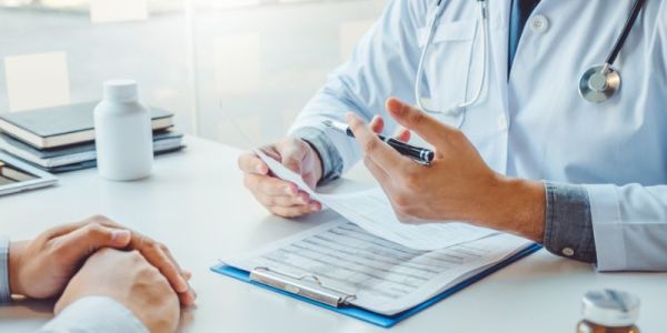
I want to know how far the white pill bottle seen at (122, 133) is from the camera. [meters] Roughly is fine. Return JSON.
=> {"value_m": 1.7}
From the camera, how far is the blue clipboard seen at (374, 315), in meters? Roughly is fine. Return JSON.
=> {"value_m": 1.3}
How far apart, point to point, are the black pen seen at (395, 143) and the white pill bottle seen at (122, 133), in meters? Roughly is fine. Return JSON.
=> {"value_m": 0.4}
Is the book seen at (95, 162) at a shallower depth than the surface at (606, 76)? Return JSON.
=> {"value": false}
